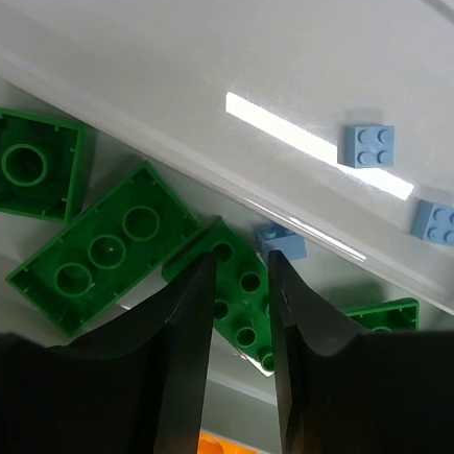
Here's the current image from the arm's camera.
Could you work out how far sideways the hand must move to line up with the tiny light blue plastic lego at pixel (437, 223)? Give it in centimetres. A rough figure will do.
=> 8 cm to the right
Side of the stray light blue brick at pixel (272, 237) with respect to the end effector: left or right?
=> right
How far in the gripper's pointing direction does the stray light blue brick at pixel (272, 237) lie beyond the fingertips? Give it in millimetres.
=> 11 mm
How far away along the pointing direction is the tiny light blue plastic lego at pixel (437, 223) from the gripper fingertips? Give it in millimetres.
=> 21 mm
